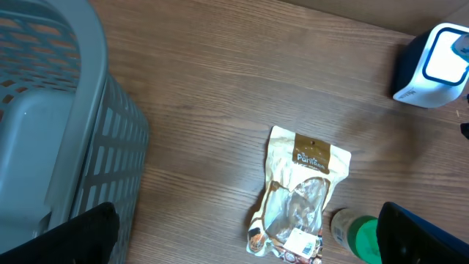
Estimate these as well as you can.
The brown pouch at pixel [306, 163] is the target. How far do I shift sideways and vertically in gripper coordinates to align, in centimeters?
The gripper should go 12.2 centimeters to the right and 15.6 centimeters down.

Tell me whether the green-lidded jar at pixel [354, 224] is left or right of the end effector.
For the green-lidded jar at pixel [354, 224], it's right.

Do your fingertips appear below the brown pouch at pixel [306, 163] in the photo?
Yes.

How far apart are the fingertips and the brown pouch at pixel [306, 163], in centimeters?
It measures 33.8 centimeters.

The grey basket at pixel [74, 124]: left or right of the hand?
Left, as far as I can tell.

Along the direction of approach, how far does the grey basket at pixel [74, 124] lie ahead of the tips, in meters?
0.069 meters more.

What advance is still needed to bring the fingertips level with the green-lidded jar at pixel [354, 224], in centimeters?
Still 19.2 centimeters.

